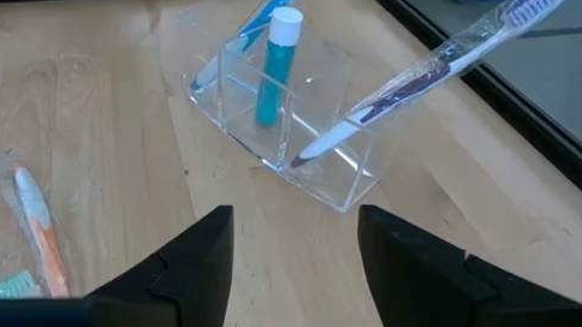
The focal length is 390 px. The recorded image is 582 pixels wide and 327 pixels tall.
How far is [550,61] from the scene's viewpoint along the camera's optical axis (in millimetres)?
2273

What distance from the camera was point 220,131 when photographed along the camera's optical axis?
1.047ft

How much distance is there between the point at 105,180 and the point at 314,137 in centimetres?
16.7

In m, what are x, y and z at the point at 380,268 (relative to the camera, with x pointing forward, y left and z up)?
(0.094, -0.021, -0.025)

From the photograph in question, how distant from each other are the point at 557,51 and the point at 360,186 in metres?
2.640

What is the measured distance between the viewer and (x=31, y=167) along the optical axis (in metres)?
0.267

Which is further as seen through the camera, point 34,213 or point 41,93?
point 41,93

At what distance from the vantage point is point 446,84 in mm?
410

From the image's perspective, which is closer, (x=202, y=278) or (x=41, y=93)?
(x=202, y=278)

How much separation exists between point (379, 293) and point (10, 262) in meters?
0.226

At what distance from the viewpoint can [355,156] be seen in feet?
1.052

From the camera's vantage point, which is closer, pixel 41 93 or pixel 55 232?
pixel 55 232

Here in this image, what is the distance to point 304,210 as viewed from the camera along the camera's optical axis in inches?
10.90

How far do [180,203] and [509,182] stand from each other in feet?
0.838

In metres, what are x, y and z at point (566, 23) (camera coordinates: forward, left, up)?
(2.654, -1.785, 0.912)

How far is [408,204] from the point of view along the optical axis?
29.4 centimetres

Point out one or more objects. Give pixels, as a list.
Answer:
- clear holder (286, 116)
- teal tube (277, 69)

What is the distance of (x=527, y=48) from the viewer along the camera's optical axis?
2.341 metres
